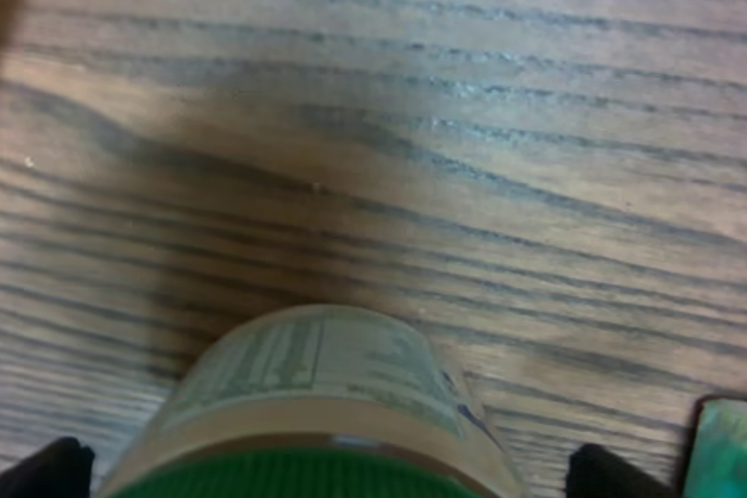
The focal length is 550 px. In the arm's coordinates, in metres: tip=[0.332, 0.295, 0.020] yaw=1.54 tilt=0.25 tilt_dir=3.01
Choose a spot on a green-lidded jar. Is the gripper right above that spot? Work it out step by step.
Green-lidded jar: at (317, 464)
Spot straight below the gripper: (341, 408)
Error right in the picture ≈ -0.004 m
Error up in the picture ≈ 0.019 m (measured in the arm's xy plane; from this camera angle, the point appears below the landing spot)
Picture right, in the arm's axes = (cos(yaw), sin(yaw)) = (cos(1.54), sin(1.54)) = (0.031, 1.000)
Picture up, in the arm's axes = (-sin(yaw), cos(yaw)) = (-1.000, 0.031)
Move = error right × picture right + error up × picture up = -0.004 × (0.031, 1.000) + 0.019 × (-1.000, 0.031) = (-0.019, -0.003) m
New position = tip + move = (0.332, 0.295) + (-0.019, -0.003) = (0.313, 0.292) m
Length of the move = √((-0.019)² + (-0.003)²) = 0.019 m
Lined up (within 0.02 m)? 0.019 < 0.02, so yes
